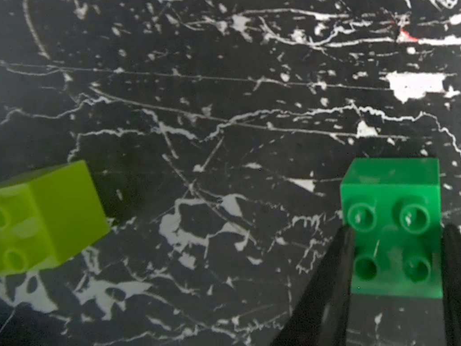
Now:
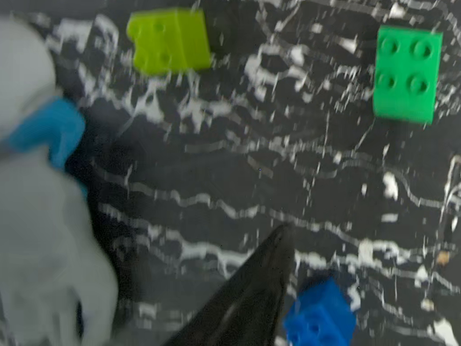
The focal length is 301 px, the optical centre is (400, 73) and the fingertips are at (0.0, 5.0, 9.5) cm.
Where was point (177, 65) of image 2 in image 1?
[40, 264]
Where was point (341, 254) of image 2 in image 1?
out of view
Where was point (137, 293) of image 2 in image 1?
out of view
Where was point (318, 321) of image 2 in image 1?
out of view
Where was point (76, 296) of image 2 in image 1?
out of view
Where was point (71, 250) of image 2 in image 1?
out of view
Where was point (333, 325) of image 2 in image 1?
out of view
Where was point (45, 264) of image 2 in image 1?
out of view
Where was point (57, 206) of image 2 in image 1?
out of view
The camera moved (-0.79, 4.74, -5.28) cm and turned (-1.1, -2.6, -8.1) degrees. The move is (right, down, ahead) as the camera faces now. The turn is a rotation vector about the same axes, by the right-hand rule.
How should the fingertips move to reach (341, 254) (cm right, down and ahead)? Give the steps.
In image 1: out of view, so can't triangulate
Estimated depth ~ 19.5 cm
Right of the camera ~ -3.8 cm
Down from the camera ~ 11.0 cm
Offset = (right, down, depth) - fingertips = (-3.8, 11.0, 19.5) - (0.0, 5.0, 9.5) = (-3.8, 6.0, 10.0) cm
Would closing now pinch that exact spot? no
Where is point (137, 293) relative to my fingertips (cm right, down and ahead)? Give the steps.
In image 1: out of view, so can't triangulate
Estimated depth ~ 22.9 cm
Right of the camera ~ -20.1 cm
Down from the camera ~ 15.8 cm
Offset = (right, down, depth) - fingertips = (-20.1, 15.8, 22.9) - (0.0, 5.0, 9.5) = (-20.1, 10.8, 13.4) cm
Would closing now pinch that exact spot? no
